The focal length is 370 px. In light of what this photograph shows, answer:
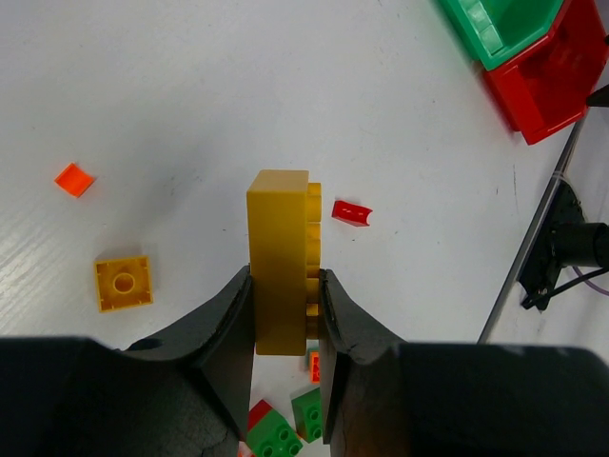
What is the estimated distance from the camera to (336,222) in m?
0.350

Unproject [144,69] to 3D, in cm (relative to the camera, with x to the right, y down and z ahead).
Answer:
(-11.3, -11.5, 26.3)

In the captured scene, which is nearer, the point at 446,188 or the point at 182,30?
the point at 182,30

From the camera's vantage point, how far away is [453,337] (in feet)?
1.435

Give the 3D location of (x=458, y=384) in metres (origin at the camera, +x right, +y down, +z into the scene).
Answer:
(0.013, 0.013, 0.032)

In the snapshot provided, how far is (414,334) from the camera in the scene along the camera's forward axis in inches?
15.84

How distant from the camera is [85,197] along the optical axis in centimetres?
24.2

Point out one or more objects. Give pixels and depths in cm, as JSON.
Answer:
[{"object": "yellow brick", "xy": [278, 239], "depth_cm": 12.2}]

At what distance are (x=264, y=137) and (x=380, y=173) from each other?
132 mm

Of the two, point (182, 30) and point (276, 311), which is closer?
point (276, 311)

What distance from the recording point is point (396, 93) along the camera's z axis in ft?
1.298

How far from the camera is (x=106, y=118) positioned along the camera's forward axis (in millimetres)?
250

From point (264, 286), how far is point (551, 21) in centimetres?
48.8

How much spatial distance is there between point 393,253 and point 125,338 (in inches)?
10.22

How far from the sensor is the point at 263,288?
129mm

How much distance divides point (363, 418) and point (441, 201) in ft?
1.348

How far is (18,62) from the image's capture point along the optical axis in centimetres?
22.5

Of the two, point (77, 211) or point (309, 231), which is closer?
point (309, 231)
